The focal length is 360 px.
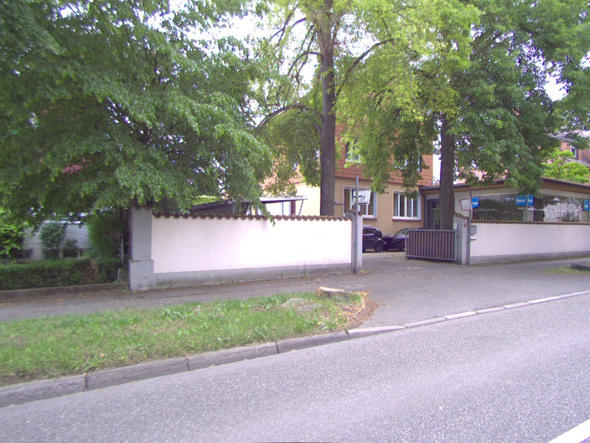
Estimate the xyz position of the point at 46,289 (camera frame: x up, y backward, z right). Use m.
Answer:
(-1.36, -7.68, -5.23)

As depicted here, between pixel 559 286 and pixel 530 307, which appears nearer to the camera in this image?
pixel 530 307

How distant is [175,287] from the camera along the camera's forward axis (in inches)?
351

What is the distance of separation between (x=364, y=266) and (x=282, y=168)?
18.9 feet

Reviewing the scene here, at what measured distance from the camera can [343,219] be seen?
1162cm

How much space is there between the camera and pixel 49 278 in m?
8.25

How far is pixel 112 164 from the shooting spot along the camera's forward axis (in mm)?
8178

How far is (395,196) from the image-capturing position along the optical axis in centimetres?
2573

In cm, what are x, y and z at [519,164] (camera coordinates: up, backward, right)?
(194, -1287, 800)

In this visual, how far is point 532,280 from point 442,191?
604 centimetres

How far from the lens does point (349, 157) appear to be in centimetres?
2366

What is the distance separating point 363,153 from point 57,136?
40.8 feet

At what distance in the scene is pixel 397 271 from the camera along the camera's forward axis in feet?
38.4

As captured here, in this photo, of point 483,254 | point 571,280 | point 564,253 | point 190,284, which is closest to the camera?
point 190,284

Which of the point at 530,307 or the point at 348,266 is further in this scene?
the point at 348,266

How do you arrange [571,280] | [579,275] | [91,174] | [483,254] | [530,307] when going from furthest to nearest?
[483,254] → [579,275] → [571,280] → [91,174] → [530,307]

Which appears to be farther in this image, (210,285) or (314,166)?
(314,166)

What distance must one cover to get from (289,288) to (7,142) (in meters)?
7.13

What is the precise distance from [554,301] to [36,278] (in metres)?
11.2

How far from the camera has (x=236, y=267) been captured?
9.77 m

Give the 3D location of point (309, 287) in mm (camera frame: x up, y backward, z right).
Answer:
(-1579, -9079, 361)

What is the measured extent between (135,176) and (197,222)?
2.44m

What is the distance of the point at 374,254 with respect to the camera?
58.8 feet
